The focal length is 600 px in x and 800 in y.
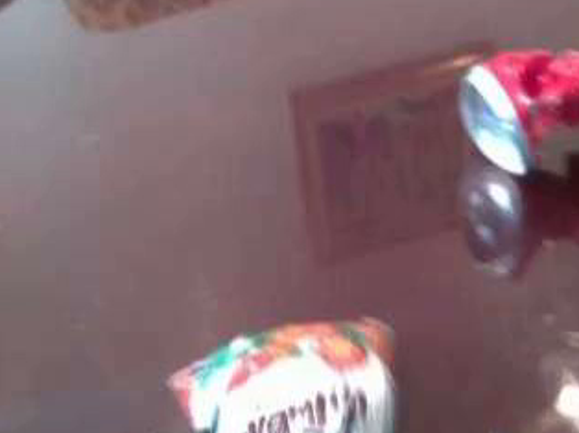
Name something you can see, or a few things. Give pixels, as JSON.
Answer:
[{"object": "crumpled red-and-white snack wrapper", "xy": [295, 426]}]

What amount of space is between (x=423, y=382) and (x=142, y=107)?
29.3 centimetres

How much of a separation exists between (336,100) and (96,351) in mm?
208

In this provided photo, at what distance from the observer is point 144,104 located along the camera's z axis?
0.469m

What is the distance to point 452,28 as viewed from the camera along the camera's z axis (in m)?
0.463

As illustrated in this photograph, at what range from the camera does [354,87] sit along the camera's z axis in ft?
1.399

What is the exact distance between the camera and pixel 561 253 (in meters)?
0.289

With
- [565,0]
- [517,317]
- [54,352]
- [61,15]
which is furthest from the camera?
[61,15]

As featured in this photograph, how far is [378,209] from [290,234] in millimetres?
51

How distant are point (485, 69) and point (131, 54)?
0.330 metres

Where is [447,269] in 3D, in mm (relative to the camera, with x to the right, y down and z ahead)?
(78, 20, 293)

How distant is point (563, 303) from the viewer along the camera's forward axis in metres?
0.268

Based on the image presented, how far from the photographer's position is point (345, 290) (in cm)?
29.6

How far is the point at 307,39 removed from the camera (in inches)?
19.37

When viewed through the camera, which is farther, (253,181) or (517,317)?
(253,181)

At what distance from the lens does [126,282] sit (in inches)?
13.06

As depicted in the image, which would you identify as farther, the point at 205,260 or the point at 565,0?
the point at 565,0

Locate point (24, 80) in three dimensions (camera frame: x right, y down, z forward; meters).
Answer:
(-0.231, -0.089, 0.536)
